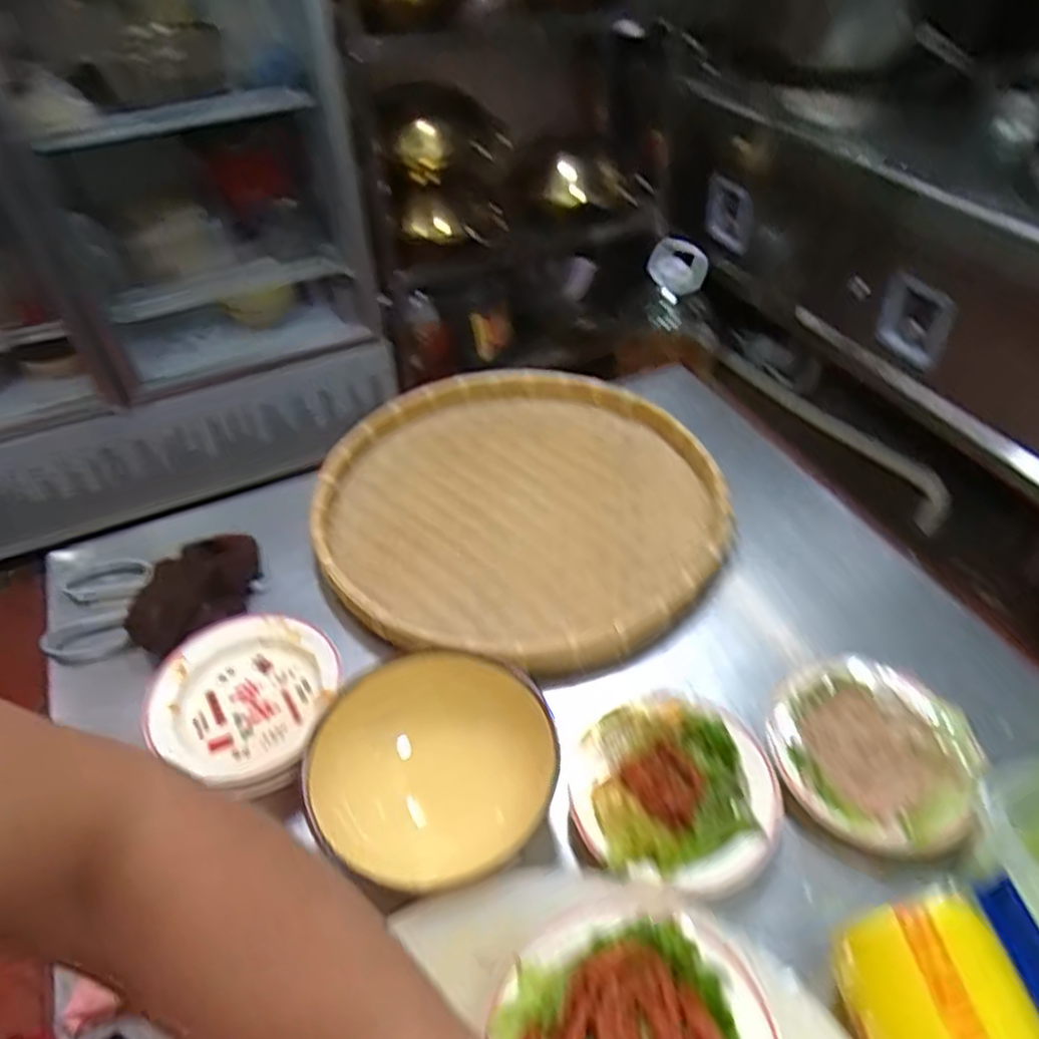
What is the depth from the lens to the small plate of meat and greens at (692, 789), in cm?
57.5
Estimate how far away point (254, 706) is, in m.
0.617
